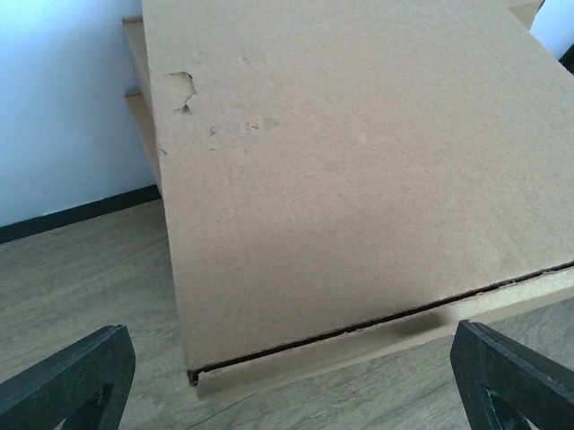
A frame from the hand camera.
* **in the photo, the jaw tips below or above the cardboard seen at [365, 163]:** below
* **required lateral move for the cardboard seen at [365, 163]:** right
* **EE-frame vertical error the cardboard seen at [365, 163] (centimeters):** 3.6 up
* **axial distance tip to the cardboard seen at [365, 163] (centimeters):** 5.0
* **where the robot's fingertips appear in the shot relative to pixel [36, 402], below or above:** above
